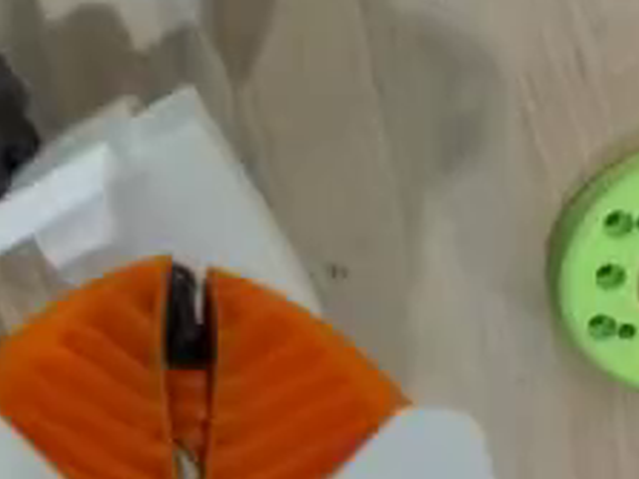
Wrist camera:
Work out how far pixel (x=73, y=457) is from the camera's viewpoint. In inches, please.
5.1in.

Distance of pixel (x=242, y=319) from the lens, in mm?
161mm.

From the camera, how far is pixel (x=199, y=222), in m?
0.202m.

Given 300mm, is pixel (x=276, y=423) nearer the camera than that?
Yep.

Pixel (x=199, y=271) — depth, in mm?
203mm.

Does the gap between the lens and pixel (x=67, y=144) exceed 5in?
Yep.

